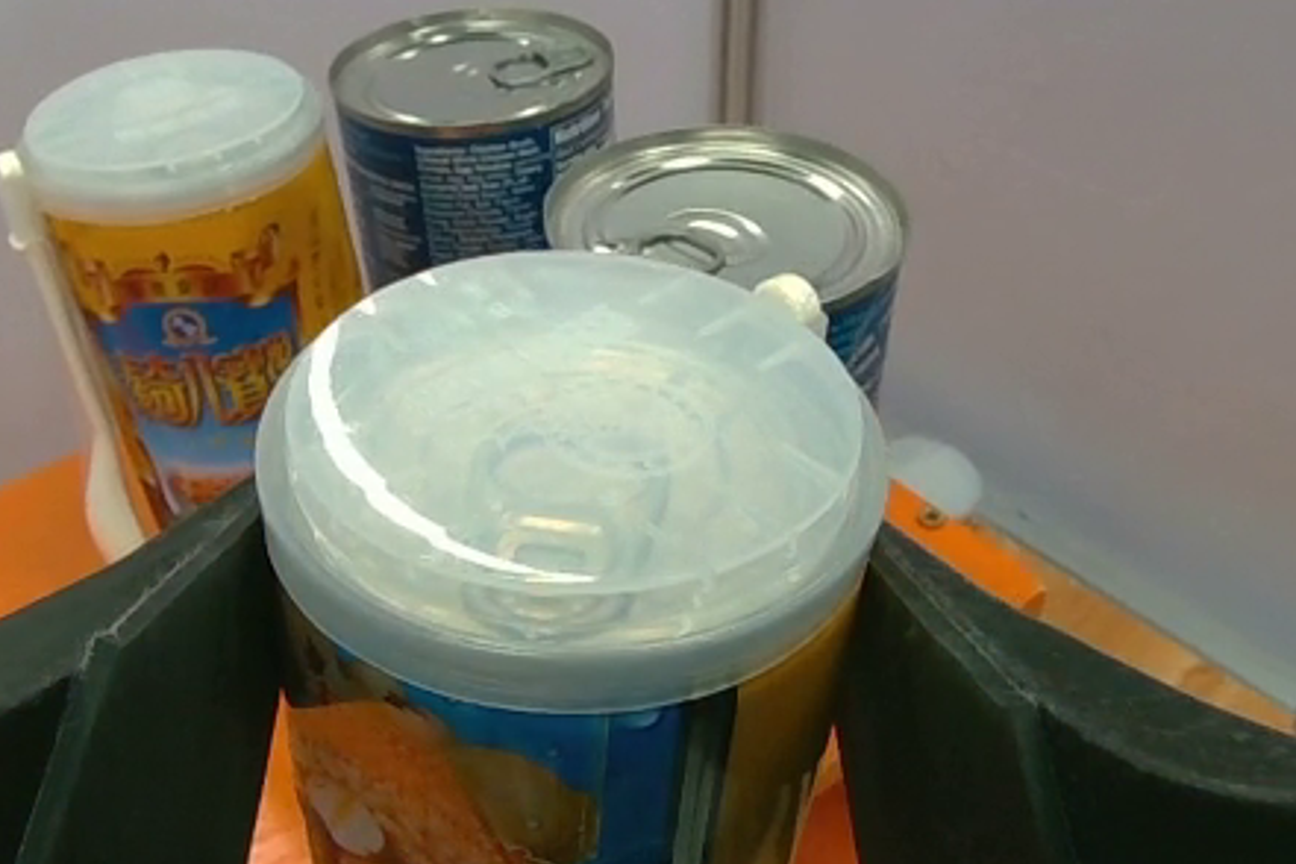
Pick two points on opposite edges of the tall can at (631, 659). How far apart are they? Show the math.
Actual size ≈ 5.5 cm
Opposite edges: (289, 659), (839, 659)
Apparent size = 839 − 289 = 550 px
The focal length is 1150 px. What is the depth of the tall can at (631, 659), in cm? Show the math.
Distance from the camera = focal length × actual size ÷ apparent size = 1150 × 5.5 ÷ 550 = 11.5 cm
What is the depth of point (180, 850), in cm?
10.4
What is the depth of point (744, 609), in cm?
10.1
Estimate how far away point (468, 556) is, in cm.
10.2
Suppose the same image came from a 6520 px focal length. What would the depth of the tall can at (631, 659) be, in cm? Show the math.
Distance from the camera = focal length × actual size ÷ apparent size = 6520 × 5.5 ÷ 550 = 65.2 cm
